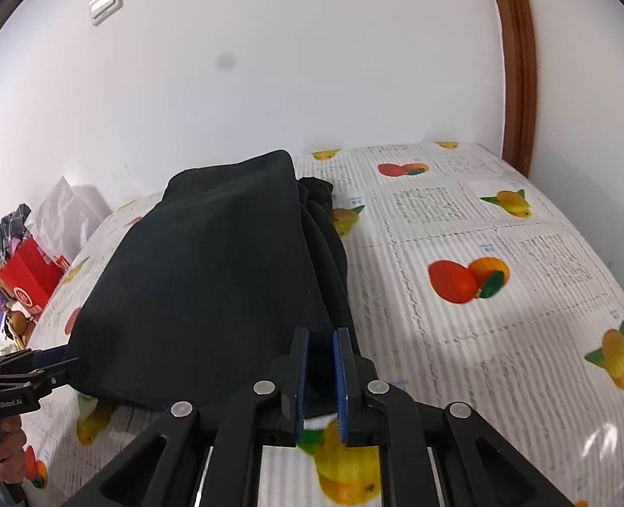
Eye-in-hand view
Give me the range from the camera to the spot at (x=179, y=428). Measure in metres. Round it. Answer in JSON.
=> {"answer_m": 0.05}
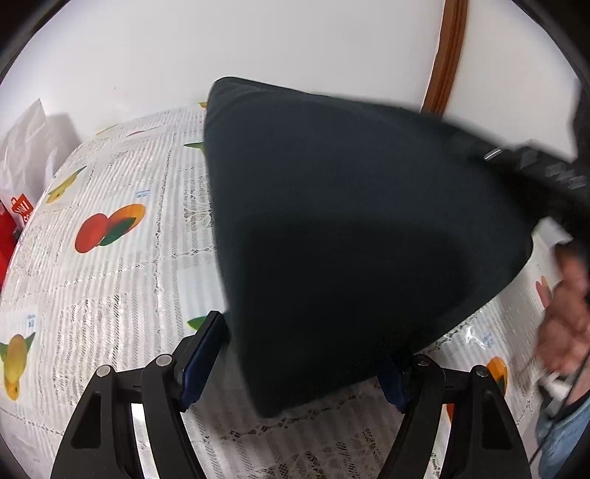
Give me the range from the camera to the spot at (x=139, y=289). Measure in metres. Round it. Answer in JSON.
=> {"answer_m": 0.12}
